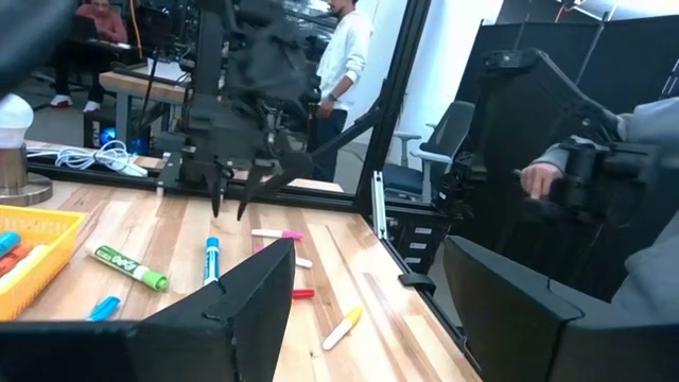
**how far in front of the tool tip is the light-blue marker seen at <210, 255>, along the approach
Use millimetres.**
319mm

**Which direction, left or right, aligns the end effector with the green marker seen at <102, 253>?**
Left

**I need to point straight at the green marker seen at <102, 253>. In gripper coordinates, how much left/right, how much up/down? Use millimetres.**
Left by 309mm and down by 157mm

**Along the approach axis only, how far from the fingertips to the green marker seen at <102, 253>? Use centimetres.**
27.5cm

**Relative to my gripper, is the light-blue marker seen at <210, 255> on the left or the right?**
Left

